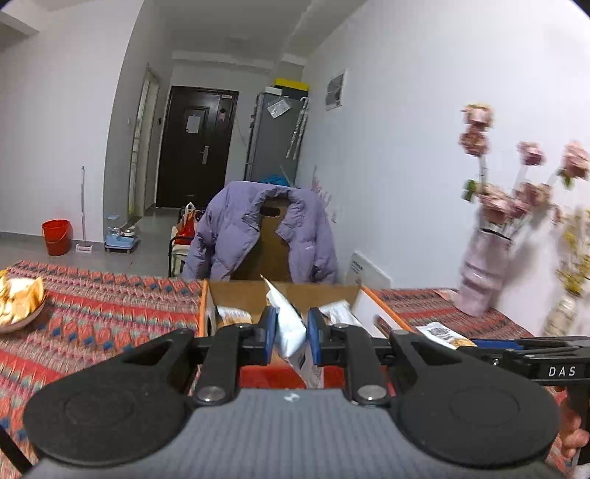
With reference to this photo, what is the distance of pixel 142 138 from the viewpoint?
326.1cm

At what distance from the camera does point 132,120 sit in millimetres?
2536

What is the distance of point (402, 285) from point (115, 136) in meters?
2.768

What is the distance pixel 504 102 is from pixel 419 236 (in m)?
0.674

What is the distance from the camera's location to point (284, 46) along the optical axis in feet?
9.683

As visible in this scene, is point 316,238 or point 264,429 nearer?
point 264,429

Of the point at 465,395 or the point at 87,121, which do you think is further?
the point at 87,121

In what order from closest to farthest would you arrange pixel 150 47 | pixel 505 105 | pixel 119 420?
pixel 119 420
pixel 505 105
pixel 150 47

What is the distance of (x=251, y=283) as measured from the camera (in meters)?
0.505

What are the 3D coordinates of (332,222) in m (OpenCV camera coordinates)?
(0.283, -0.168, 1.991)

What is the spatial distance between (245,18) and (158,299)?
3.307m

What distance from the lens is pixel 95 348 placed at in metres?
0.318

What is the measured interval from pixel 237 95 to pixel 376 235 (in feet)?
12.472

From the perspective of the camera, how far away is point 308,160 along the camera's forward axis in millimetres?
2634

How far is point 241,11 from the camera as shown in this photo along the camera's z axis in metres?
2.175

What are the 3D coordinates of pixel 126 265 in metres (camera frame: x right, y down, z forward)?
(-1.491, 0.173, 2.139)

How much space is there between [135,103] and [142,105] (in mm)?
369

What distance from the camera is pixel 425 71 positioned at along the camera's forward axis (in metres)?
1.010

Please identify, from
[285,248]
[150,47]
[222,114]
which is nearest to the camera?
[285,248]

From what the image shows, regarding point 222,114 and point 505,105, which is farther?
point 222,114

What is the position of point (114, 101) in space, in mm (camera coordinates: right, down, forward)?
(-1658, -1337, 1884)

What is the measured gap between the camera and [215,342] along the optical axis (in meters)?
0.087

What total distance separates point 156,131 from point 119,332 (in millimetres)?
4311
